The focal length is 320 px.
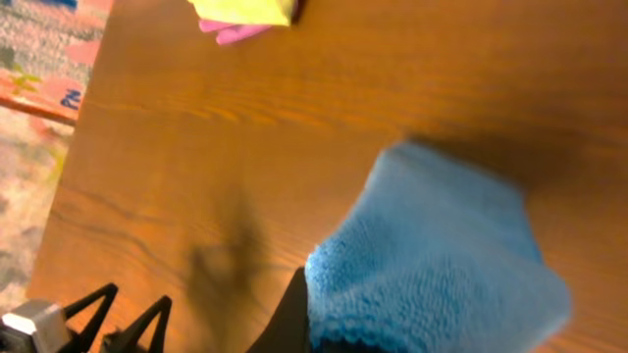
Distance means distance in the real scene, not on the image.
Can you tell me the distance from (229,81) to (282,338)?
504mm

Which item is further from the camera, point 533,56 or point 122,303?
point 122,303

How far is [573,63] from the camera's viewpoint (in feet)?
0.96

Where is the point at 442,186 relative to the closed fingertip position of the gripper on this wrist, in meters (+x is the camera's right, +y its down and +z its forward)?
(0.126, -0.024, 0.210)

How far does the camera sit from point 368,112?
38.5 centimetres

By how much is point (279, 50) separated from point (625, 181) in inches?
16.54

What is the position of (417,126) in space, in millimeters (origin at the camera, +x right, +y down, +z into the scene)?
(118, -54, 353)

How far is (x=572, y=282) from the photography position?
0.27 metres

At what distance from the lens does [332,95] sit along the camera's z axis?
1.358 feet

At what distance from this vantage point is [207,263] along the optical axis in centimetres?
46.6

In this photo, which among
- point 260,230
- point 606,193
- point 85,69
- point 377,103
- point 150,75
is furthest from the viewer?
point 85,69

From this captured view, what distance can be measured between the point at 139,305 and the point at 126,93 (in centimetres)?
42.1

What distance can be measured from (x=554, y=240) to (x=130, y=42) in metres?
0.81

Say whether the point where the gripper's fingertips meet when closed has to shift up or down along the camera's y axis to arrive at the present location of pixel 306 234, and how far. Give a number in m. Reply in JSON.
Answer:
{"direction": "down", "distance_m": 0.039}

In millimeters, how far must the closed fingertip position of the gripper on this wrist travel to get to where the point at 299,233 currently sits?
308

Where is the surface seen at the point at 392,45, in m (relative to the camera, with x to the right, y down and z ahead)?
(0.098, -0.158, 0.386)

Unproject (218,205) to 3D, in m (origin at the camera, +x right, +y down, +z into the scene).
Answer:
(-0.138, 0.045, 0.475)

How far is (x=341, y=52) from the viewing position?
1.375 feet

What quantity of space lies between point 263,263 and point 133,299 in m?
0.28

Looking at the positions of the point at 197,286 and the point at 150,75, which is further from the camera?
the point at 150,75

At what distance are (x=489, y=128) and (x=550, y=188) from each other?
7.7cm

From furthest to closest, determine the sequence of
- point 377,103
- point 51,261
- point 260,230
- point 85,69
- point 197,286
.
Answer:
point 85,69, point 51,261, point 197,286, point 260,230, point 377,103

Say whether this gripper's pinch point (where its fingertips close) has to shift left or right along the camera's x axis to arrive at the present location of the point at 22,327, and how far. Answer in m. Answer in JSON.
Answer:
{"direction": "left", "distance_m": 0.238}

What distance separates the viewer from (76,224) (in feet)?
2.17

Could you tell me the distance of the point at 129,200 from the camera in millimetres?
585

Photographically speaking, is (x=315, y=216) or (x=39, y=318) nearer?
(x=39, y=318)

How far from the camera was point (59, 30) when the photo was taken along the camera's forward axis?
88.7cm
